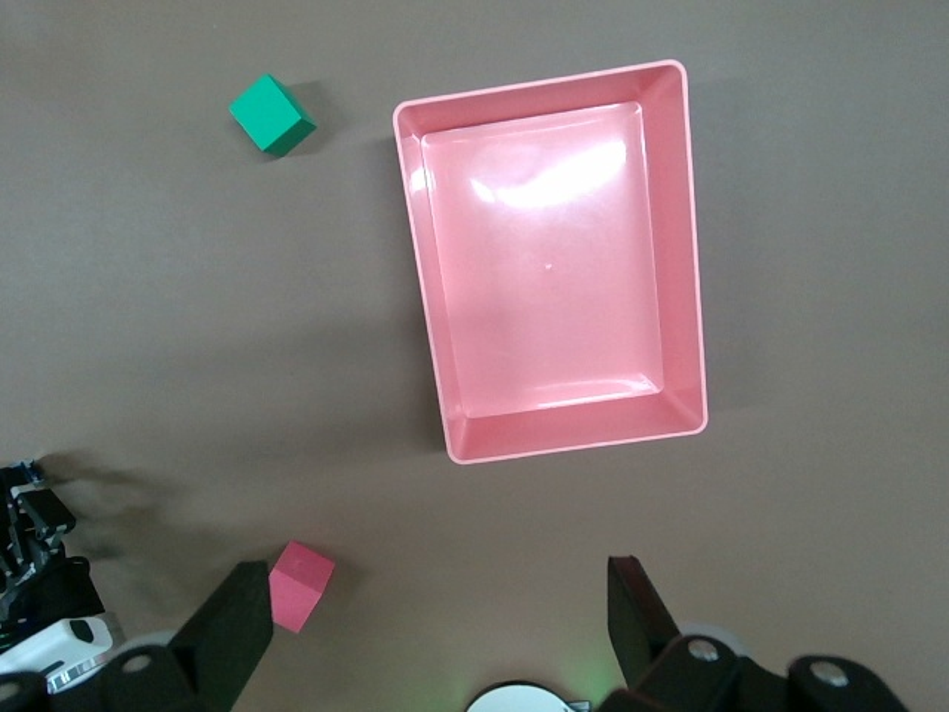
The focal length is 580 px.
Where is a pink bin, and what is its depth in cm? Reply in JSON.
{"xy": [549, 189], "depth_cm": 57.3}
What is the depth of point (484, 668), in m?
0.707
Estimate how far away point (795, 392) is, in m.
0.617
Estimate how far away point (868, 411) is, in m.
0.620
